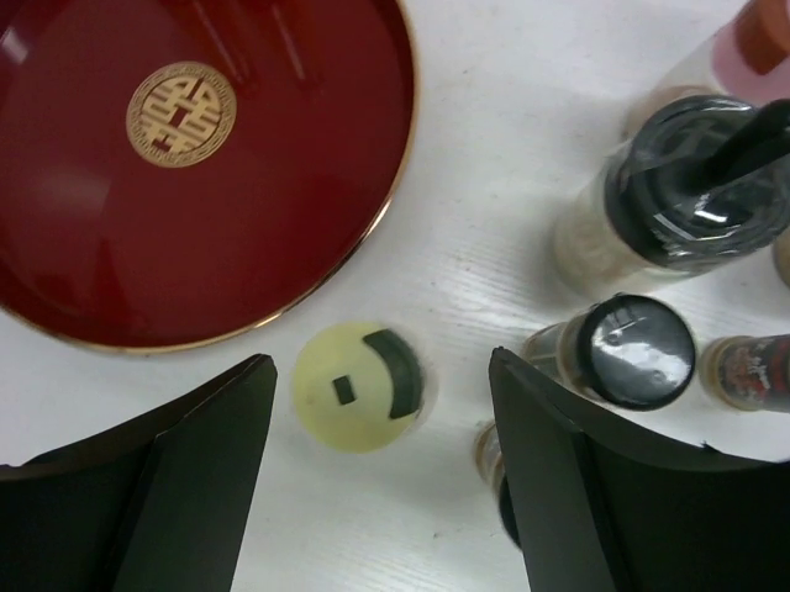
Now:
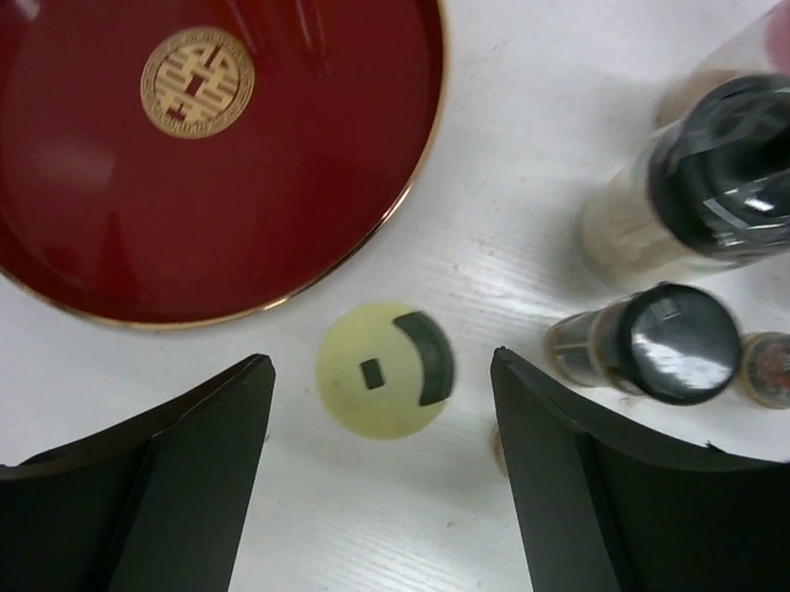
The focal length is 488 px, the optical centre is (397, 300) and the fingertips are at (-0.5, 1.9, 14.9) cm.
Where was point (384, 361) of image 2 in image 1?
[355, 378]
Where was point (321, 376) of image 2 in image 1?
[295, 395]
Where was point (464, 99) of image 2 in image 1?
[439, 120]
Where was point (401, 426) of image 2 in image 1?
[373, 439]
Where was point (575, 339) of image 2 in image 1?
[547, 350]
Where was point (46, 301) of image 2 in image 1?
[40, 330]
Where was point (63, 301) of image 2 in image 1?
[57, 329]
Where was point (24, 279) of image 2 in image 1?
[18, 309]
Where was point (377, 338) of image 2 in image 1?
[347, 356]
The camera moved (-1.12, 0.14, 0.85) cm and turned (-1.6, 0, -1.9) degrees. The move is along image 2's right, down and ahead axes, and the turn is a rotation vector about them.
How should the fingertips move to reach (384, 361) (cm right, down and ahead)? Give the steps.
In image 1: (355, 378)
Lens distortion: small
Corrected for the turn = (355, 378) rotated by (1.6, 0, 1.9) degrees = (353, 363)
Parallax in x = 353 - 384 = -31 px
Pixels from centre = 353 - 397 = -44 px
Depth = (focal length * move right - pixels from centre * move ahead) / parallax = (488 * (-1.12) - (-44) * 0.85) / (-31) = (-546.56 - (-37.4)) / (-31) = -509.16 / (-31) = 16.4 cm
Right of the camera = (x - centre x) * depth / focal length = (384 - 397) * 16.4 / 488 = -0.4 cm
Down from the camera = (y - centre y) * depth / focal length = (361 - 300) * 16.4 / 488 = 2.0 cm
From the fingertips = (right, down, depth) - fingertips = (-0.4, 2.0, 16.4) - (-0.5, 1.9, 14.9) = (0.1, 0.1, 1.5) cm
Would the fingertips close on that exact spot? maybe
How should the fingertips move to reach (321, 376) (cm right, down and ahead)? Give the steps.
In image 1: (295, 395)
Lens distortion: small
Corrected for the turn = (295, 395) rotated by (1.6, 0, 1.9) degrees = (293, 378)
Parallax in x = 293 - 321 = -28 px
Pixels from centre = 293 - 397 = -104 px
Depth = (focal length * move right - pixels from centre * move ahead) / parallax = (488 * (-1.12) - (-104) * 0.85) / (-28) = (-546.56 - (-88.4)) / (-28) = -458.16 / (-28) = 16.4 cm
Right of the camera = (x - centre x) * depth / focal length = (321 - 397) * 16.4 / 488 = -2.6 cm
Down from the camera = (y - centre y) * depth / focal length = (376 - 300) * 16.4 / 488 = 2.6 cm
From the fingertips = (right, down, depth) - fingertips = (-2.6, 2.6, 16.4) - (-0.5, 1.9, 14.9) = (-2.1, 0.7, 1.5) cm
Would the fingertips close on that exact spot? maybe
